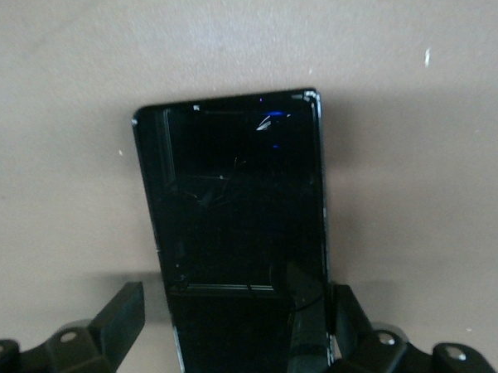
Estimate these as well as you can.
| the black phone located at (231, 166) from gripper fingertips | 77 millimetres |
